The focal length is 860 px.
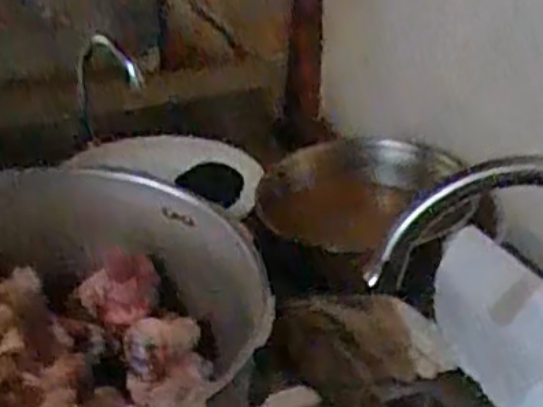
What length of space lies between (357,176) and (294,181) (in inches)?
3.42

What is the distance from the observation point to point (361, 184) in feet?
3.94

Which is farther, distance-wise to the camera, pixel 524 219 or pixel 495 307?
pixel 524 219

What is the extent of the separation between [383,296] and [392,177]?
0.857 ft

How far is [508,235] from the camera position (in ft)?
3.67

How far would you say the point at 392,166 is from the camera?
118.9cm

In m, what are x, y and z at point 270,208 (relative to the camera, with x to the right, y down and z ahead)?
(-0.001, 0.008, 1.232)

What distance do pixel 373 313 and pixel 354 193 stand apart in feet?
0.94

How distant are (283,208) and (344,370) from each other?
13.68 inches

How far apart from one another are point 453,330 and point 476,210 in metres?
0.14

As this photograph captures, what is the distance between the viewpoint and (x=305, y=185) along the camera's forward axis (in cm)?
120.8

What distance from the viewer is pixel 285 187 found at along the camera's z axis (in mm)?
1191

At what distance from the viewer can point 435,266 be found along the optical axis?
101.5 cm

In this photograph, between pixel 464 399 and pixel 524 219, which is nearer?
pixel 464 399

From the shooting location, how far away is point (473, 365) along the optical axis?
920 millimetres

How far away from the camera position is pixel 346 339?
0.95m

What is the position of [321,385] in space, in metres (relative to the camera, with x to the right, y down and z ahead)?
(0.055, 0.200, 0.934)

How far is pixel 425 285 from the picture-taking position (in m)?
1.01

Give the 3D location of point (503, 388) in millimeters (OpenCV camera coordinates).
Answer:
(241, 192, 884)

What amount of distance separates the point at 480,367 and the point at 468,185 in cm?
37.8

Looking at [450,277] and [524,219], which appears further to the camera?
[524,219]
